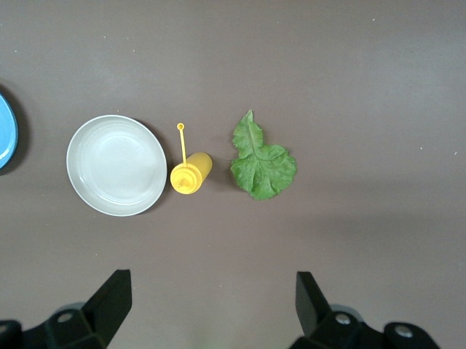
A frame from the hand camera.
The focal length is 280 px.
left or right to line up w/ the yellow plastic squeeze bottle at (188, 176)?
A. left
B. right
A.
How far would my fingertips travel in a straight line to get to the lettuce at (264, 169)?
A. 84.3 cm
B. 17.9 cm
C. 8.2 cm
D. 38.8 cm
D.
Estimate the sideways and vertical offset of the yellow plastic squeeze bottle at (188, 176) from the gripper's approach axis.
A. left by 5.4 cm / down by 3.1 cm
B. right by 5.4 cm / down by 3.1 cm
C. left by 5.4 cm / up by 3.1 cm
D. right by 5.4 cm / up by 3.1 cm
C.
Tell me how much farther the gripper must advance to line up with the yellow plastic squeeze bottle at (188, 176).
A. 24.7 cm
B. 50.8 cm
A.
